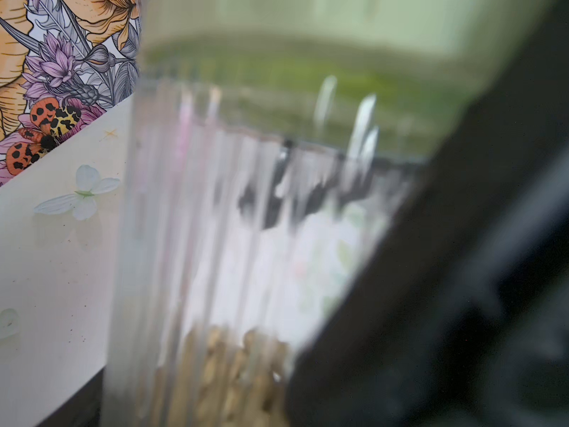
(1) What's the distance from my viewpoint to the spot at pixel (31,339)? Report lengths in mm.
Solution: roughly 252 mm
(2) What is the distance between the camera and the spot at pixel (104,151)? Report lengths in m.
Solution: roughly 0.423 m
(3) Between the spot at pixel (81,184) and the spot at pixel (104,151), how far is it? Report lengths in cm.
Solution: roughly 7.9 cm
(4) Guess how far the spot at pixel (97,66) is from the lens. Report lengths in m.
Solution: roughly 0.440 m
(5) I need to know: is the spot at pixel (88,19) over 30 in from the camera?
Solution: no
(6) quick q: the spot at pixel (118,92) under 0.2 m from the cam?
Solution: no
